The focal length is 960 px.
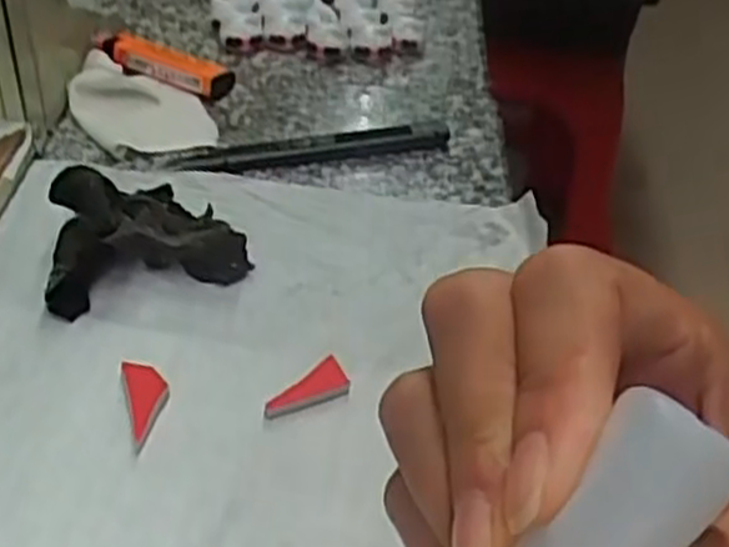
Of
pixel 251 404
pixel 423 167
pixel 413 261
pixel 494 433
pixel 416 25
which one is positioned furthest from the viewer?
pixel 416 25

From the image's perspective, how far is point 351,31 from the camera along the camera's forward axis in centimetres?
56.8

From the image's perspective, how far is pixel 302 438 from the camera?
1.111 ft

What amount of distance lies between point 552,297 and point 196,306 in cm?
26.3

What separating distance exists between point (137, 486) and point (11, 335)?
0.309 feet

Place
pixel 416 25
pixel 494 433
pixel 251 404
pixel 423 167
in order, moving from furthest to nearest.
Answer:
pixel 416 25 > pixel 423 167 > pixel 251 404 > pixel 494 433

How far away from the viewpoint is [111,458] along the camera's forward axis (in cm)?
32.9

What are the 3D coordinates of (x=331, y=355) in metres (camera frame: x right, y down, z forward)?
(-0.013, 0.031, 0.364)

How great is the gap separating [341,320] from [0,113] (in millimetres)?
189

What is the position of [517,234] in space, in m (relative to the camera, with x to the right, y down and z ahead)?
(0.070, -0.018, 0.440)

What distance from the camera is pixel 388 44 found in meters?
0.572

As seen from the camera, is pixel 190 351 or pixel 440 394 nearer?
pixel 440 394

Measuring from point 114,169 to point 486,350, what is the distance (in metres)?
0.351

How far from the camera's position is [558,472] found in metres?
0.133

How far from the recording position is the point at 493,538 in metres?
0.141

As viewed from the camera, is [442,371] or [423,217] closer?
[442,371]

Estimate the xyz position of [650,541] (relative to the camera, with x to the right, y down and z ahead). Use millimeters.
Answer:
(38, 35, 127)

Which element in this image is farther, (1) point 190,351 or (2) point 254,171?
(2) point 254,171

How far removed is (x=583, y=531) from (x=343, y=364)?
24.1 cm

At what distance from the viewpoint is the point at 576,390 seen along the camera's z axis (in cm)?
13.9

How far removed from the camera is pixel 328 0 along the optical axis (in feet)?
1.945

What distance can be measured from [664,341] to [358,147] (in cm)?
33.7

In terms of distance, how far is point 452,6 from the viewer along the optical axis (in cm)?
64.9
